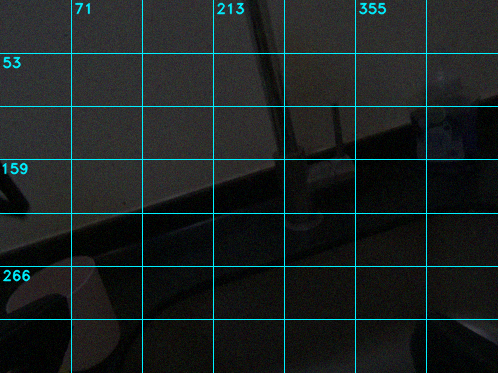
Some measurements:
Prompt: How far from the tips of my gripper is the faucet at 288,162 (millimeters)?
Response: 293 mm

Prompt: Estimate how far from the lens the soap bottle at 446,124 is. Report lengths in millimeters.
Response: 410 mm

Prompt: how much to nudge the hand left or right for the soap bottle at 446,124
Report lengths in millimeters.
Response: Right by 234 mm

